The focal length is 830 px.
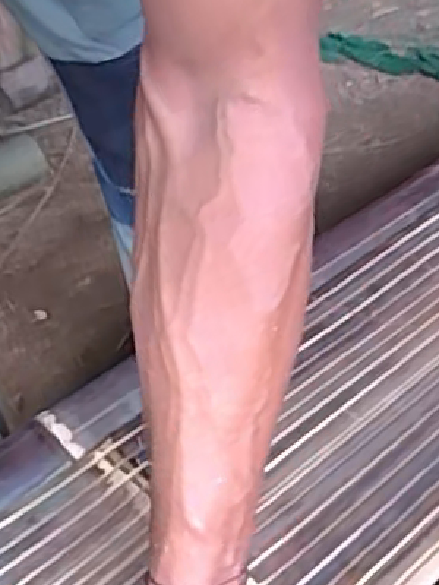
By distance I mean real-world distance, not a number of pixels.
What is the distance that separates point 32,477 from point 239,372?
0.858ft

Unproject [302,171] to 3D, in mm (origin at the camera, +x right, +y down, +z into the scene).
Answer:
(30, -44, 305)

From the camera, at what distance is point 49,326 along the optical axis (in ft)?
3.775

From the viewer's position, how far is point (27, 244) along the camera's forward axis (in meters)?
1.285

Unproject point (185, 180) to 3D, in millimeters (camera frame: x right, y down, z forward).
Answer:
(-12, -41, 311)

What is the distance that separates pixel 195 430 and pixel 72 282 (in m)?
0.903

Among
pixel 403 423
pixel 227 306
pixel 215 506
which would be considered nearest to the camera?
pixel 227 306

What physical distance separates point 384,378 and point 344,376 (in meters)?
0.029

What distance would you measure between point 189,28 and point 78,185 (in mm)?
1113

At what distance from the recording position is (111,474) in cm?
53.4

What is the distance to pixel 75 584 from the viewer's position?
1.587 feet

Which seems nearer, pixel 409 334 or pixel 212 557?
pixel 212 557

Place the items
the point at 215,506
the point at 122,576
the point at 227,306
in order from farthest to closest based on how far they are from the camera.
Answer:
the point at 122,576, the point at 215,506, the point at 227,306

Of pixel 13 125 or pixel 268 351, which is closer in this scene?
pixel 268 351

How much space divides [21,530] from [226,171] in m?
0.312

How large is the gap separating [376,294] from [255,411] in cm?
30.5

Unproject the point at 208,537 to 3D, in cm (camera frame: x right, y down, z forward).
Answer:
(-0.5, 10.4, 35.0)

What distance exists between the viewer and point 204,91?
0.300 m

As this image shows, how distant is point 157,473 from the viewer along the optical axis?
34.9cm

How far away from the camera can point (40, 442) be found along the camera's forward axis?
0.553 metres

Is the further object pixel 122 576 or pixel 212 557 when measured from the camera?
pixel 122 576

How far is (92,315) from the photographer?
1.152 meters

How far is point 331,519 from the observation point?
48.9 centimetres
